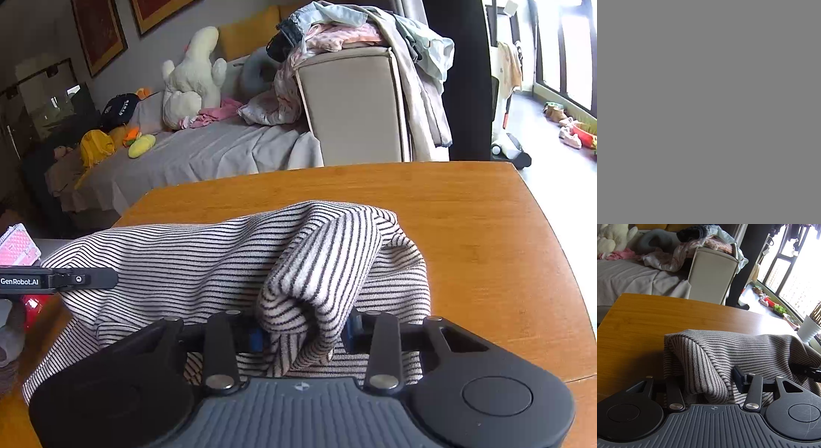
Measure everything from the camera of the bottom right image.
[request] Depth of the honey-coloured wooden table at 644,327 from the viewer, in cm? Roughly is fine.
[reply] 21 cm
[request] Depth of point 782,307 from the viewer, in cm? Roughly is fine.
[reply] 218 cm
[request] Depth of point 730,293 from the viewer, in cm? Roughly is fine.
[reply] 127 cm
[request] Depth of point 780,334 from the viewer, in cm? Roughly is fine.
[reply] 36 cm
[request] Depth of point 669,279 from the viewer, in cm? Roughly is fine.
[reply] 63 cm
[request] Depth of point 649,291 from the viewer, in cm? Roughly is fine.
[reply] 61 cm
